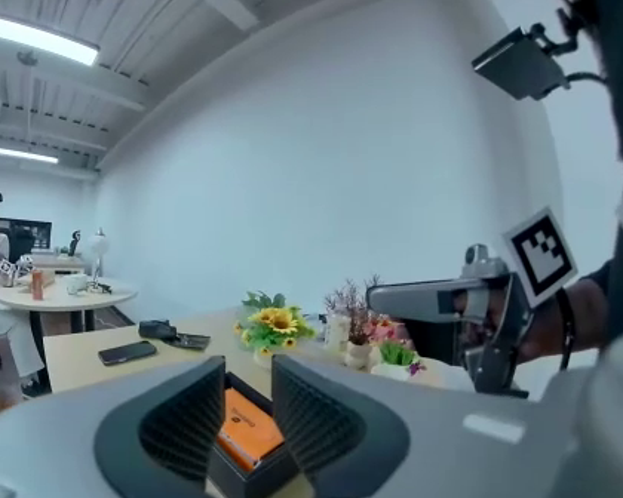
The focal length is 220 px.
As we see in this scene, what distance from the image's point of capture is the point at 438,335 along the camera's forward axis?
0.208 meters

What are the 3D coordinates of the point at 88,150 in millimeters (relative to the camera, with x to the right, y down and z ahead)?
(-4046, -1965, 2658)

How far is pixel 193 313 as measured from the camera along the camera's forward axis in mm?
1557

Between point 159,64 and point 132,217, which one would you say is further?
point 132,217

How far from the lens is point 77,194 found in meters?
2.800

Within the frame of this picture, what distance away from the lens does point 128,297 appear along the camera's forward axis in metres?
1.011

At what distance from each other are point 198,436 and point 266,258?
4.076 feet

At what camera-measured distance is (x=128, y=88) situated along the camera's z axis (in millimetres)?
1625

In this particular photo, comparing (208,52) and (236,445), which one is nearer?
(236,445)

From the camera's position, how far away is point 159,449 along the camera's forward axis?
0.159 ft

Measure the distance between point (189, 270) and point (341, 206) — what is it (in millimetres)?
1271

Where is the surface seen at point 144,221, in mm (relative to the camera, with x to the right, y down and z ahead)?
(-1767, -311, 1954)

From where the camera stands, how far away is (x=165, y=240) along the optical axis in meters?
1.762

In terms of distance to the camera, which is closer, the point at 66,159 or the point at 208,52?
the point at 208,52

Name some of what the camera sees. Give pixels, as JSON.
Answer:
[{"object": "container", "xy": [257, 480]}]

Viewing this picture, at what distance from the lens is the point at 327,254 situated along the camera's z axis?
3.783ft

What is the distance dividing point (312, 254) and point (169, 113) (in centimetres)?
215.9

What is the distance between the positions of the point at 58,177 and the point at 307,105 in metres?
4.767
